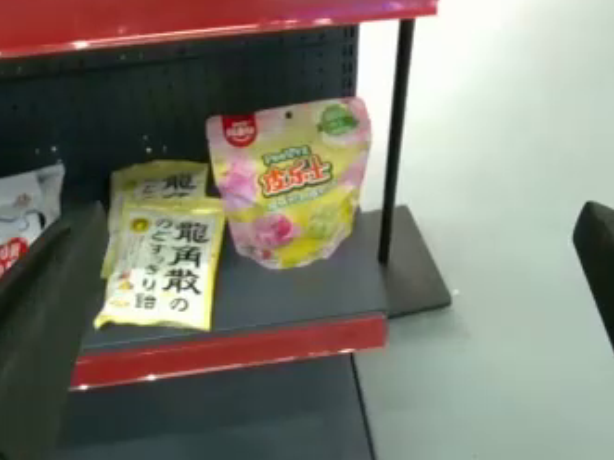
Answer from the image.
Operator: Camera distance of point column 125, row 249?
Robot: 29.3 inches.
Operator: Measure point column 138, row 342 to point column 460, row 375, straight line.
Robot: 31.6 inches.
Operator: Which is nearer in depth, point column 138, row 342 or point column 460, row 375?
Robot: Point column 138, row 342.
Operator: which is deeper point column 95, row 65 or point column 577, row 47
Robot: Point column 577, row 47.
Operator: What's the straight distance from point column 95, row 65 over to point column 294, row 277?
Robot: 14.2 inches.
